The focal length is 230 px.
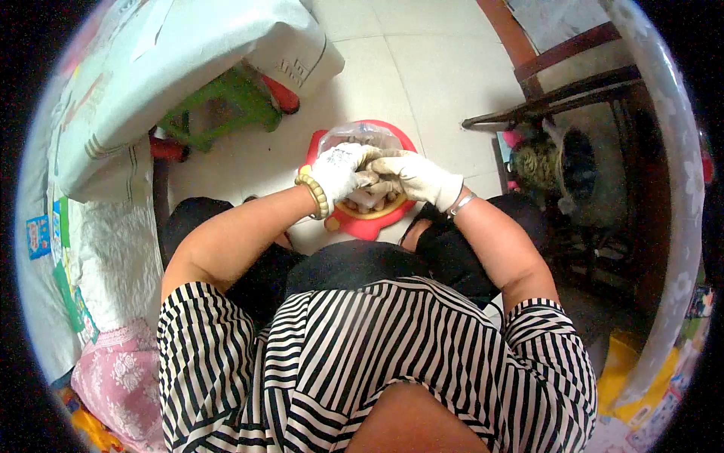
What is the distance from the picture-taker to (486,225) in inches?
12.72

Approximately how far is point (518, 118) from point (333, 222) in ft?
2.404

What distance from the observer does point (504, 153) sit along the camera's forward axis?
691mm

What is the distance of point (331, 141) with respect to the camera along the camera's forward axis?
496 mm

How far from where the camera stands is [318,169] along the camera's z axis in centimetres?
34.4

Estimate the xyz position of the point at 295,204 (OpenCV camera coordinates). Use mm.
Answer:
(-100, -41, 302)

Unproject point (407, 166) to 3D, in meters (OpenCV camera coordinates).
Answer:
(0.062, -0.108, 0.354)

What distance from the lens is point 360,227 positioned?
63.3cm

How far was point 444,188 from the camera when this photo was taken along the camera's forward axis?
350 millimetres

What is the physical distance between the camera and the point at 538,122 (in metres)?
0.534

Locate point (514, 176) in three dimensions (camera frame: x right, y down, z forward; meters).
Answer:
(0.512, -0.202, 0.679)

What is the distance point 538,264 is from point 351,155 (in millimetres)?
337

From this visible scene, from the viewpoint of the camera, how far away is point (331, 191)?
13.06 inches

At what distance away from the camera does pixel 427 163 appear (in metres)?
0.354
